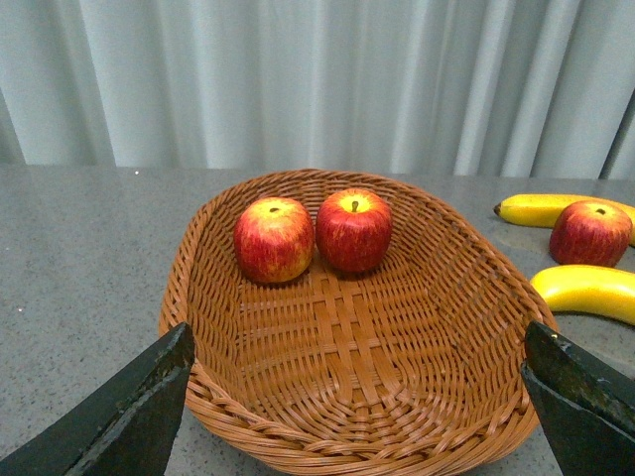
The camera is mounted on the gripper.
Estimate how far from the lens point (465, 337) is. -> About 28.1 cm
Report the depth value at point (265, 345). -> About 28.3 cm
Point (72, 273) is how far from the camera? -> About 36.9 cm
